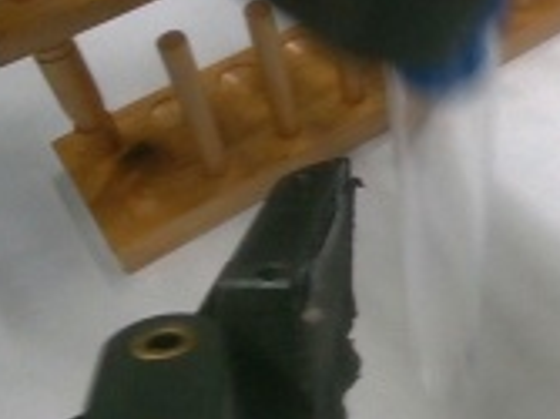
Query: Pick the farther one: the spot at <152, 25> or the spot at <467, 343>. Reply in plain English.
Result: I think the spot at <152, 25>.
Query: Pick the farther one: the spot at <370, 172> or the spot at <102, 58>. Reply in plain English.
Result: I think the spot at <102, 58>.
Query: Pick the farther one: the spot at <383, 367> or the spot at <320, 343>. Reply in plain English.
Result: I think the spot at <383, 367>.
